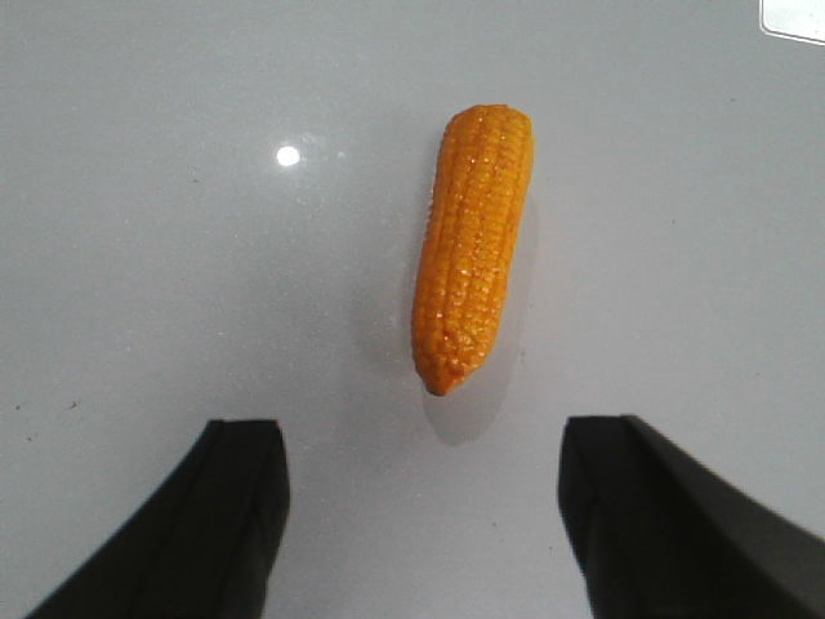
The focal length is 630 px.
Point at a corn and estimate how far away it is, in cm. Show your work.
Location: (485, 157)
Endpoints: (443, 393), (495, 105)
Size in the image = √((495 - 443)² + (393 - 105)²) = 293 px
Real size ≈ 13.2 cm
Depth = focal length · real size / size in the image = 630 · 13.2 / 293 = 28.4 cm
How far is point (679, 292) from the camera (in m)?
0.31
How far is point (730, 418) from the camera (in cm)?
28.9
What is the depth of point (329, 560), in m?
0.26
